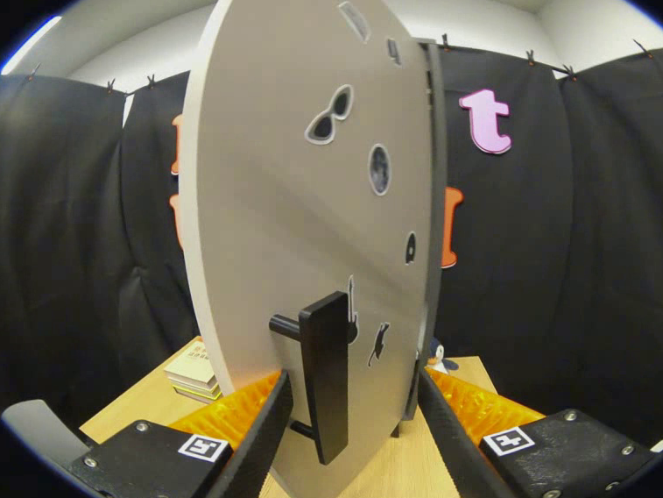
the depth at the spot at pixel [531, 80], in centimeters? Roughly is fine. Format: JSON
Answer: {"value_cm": 65}
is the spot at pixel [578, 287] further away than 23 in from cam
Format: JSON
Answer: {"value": true}
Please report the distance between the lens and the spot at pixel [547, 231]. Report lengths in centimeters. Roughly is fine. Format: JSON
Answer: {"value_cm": 75}
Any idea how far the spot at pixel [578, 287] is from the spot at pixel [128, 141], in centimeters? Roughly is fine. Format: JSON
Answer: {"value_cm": 185}
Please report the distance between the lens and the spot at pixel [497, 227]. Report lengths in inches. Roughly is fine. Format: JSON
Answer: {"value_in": 31}
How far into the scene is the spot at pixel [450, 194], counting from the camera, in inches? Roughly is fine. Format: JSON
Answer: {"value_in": 32}
